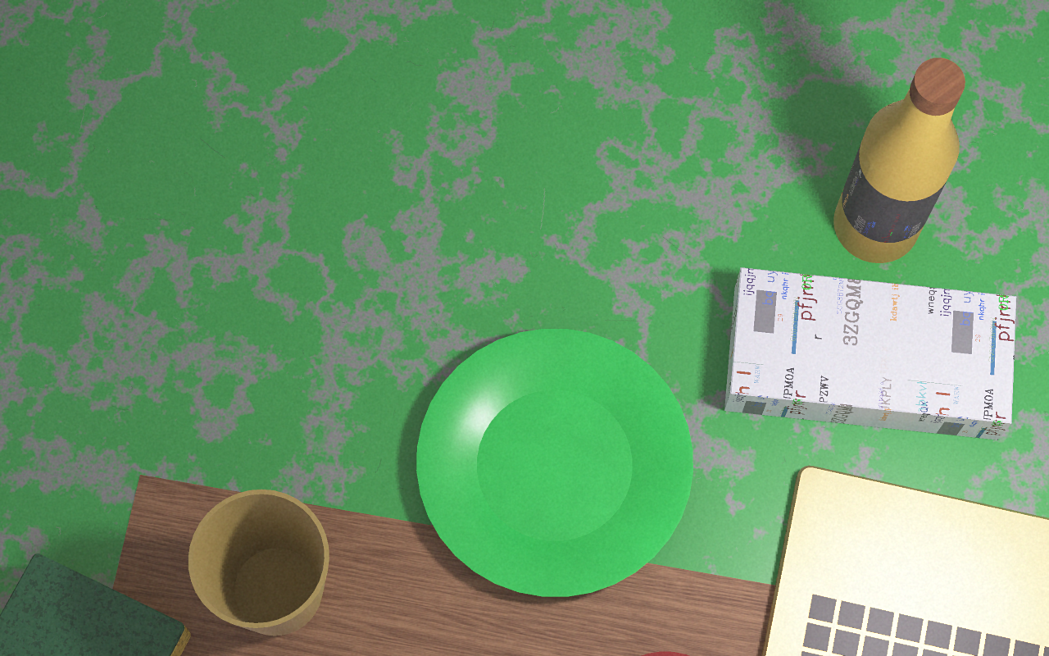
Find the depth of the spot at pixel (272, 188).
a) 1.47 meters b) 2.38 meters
a
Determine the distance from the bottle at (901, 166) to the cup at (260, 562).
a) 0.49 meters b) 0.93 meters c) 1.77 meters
a
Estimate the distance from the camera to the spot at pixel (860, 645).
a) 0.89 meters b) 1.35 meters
b
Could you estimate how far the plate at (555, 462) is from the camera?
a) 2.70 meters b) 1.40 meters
b
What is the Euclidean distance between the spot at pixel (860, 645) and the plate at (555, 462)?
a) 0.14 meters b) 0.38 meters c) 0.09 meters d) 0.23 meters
d
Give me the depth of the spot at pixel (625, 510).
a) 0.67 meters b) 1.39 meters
b
